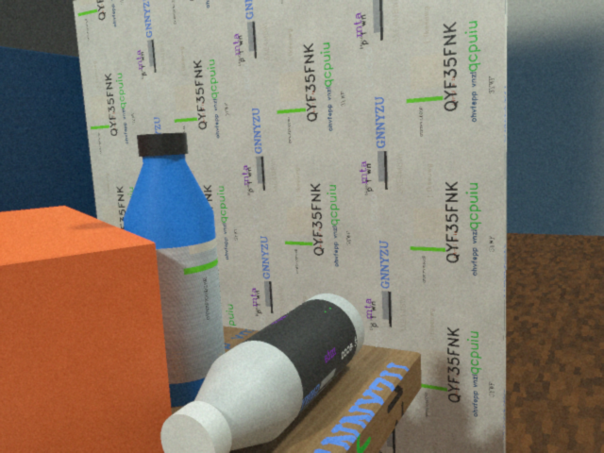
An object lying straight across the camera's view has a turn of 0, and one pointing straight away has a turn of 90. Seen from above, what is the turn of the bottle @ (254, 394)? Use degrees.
64

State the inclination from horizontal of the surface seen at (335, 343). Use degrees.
71

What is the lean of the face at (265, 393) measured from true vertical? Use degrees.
27

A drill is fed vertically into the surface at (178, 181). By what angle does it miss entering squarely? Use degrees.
65

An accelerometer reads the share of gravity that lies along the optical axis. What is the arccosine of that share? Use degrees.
81

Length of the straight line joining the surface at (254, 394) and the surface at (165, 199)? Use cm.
13

